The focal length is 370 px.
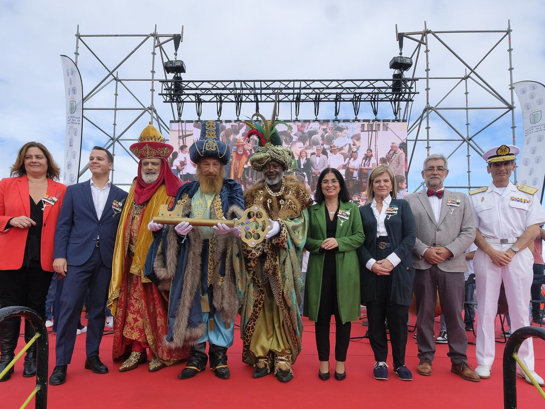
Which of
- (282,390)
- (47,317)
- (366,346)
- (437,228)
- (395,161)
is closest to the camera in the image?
(282,390)

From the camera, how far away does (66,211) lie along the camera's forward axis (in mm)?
3479

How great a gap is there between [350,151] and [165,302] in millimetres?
7950

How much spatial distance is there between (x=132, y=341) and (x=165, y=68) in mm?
8973

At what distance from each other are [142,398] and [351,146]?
8.83m

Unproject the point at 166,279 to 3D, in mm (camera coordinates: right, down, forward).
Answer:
(-955, 672, 3377)

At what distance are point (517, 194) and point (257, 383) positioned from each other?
3027mm

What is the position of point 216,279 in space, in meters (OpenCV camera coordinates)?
(-0.51, 0.68, 3.38)

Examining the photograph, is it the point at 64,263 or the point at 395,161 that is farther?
the point at 395,161

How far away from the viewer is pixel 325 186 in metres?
3.57

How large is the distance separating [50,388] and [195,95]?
9.22m

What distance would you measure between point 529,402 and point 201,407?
2.51 metres

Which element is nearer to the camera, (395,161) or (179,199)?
(179,199)

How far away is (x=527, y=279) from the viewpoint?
3491 millimetres

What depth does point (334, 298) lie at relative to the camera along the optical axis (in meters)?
3.40

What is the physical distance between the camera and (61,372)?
3.21m

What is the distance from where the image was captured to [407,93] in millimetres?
10584

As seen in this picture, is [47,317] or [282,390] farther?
[47,317]

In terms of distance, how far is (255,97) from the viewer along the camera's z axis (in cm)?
1094

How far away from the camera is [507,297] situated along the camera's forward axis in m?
3.57

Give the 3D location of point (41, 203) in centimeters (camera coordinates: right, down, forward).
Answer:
(-218, -1, 353)

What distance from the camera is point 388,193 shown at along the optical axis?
3715 millimetres

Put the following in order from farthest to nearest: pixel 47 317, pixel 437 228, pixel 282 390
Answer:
pixel 47 317 → pixel 437 228 → pixel 282 390
